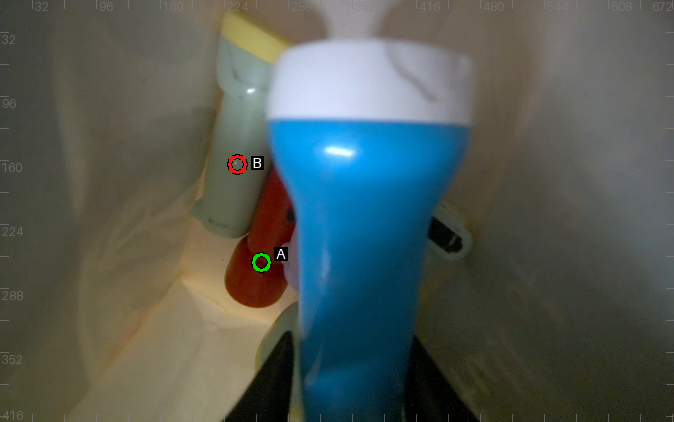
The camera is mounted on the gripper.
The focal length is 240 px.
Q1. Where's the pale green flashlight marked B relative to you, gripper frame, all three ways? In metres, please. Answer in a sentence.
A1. To touch the pale green flashlight marked B, the robot must shift its gripper 0.060 metres to the left, 0.051 metres up and 0.062 metres forward.

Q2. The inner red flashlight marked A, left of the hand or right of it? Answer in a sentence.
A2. In this image, the inner red flashlight marked A sits on the gripper's left.

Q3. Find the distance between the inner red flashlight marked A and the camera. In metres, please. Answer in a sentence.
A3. The distance between the lens and the inner red flashlight marked A is 0.147 metres.

